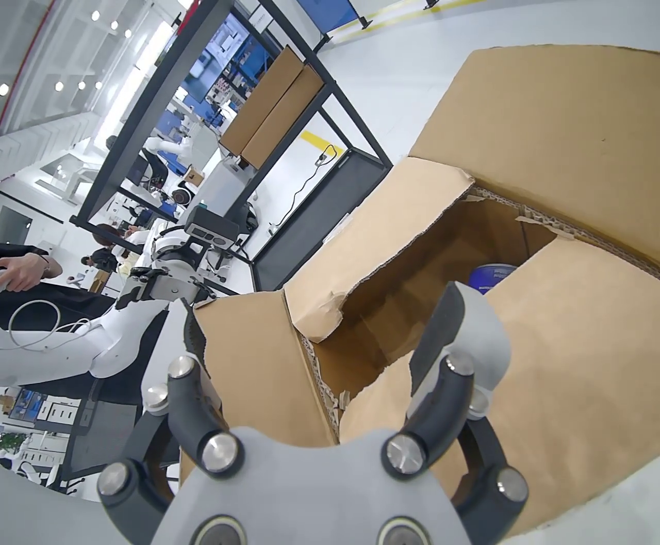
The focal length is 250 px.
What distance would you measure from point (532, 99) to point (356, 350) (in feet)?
1.096

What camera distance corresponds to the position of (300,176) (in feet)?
6.262

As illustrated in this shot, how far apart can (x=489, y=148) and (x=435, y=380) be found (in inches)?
8.98

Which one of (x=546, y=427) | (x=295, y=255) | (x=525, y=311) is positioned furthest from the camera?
(x=295, y=255)

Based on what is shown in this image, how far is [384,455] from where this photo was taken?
0.057 meters

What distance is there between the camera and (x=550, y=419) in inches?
4.69

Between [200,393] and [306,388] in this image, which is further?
[306,388]

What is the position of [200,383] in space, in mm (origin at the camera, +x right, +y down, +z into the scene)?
(-38, 35, 75)

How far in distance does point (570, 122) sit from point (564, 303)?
0.136m

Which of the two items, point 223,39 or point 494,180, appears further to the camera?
point 223,39

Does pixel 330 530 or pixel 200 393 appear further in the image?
pixel 200 393

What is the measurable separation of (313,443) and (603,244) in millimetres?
252

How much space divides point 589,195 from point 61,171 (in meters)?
4.956

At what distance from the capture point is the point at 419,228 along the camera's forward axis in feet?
0.749

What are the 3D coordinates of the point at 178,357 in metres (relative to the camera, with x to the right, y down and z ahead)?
(-0.048, 0.029, 0.079)

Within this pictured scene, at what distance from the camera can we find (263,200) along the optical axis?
7.177ft

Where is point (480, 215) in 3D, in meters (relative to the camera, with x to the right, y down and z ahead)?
(0.160, -0.054, 0.258)

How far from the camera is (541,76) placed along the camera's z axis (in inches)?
7.48

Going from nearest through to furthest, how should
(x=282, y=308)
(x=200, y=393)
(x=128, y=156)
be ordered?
(x=200, y=393) < (x=282, y=308) < (x=128, y=156)

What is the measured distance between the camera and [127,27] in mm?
3069

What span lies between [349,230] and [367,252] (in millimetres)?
47

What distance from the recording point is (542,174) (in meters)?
0.176

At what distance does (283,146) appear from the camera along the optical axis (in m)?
0.700
